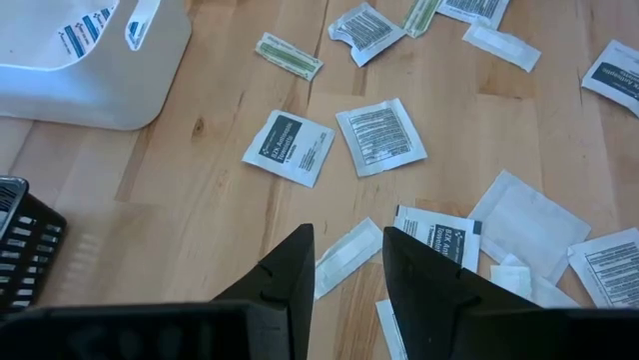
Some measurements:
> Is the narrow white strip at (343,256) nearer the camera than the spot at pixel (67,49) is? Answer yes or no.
yes
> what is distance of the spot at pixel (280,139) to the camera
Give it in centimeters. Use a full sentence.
Relative to the camera, the spot at pixel (280,139) sits at a depth of 24.5 centimeters.
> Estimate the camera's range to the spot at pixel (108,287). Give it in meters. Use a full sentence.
Measured from the camera, the spot at pixel (108,287) is 0.215 meters away.
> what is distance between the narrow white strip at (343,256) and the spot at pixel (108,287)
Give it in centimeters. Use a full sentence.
Measured point to point, the narrow white strip at (343,256) and the spot at pixel (108,287) are 16.0 centimeters apart.
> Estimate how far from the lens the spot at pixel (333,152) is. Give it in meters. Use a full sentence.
The spot at pixel (333,152) is at a depth of 0.241 meters.
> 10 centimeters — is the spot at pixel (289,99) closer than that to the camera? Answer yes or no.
no
